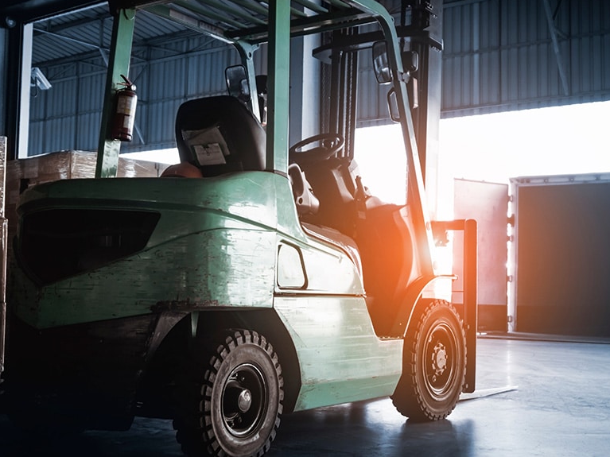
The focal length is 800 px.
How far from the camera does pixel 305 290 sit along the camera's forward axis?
352 centimetres

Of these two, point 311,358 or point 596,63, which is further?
point 596,63

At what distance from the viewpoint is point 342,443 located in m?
3.99

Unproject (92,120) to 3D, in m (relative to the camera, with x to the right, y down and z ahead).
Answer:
(-6.71, -3.42, 25.11)

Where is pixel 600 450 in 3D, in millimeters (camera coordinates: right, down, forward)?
(1438, 1081, 3879)

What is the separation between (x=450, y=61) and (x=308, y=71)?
9.55 m

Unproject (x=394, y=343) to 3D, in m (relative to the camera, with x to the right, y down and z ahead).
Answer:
(0.48, 0.62, 4.26)

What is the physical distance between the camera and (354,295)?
3.91 m

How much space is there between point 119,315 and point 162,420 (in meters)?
1.78

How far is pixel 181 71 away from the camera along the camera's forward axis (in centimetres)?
2294

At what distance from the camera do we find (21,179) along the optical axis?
20.0 ft

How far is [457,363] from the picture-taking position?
4.95 metres

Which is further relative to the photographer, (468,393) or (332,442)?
(468,393)

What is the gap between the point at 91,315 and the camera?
3092 millimetres

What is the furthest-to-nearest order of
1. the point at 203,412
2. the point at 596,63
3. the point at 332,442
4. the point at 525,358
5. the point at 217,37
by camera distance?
the point at 596,63 > the point at 525,358 > the point at 217,37 > the point at 332,442 > the point at 203,412

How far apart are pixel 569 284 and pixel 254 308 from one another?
10.9 metres

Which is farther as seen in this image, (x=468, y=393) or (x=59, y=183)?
(x=468, y=393)

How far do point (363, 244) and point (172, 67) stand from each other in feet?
64.5

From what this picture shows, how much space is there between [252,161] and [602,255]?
10.7m

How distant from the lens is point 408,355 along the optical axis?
4.46m

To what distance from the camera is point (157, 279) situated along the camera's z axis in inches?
121

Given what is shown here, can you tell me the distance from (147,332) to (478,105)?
15838mm

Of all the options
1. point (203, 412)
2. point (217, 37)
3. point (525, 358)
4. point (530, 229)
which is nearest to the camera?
point (203, 412)
